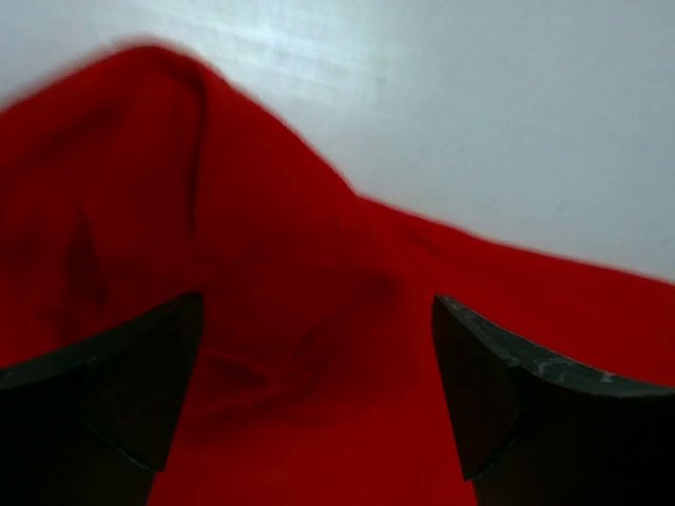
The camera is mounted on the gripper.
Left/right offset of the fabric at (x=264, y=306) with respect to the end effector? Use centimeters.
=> left: 2.2cm
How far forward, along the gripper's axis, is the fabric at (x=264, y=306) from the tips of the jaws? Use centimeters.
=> 1.2cm
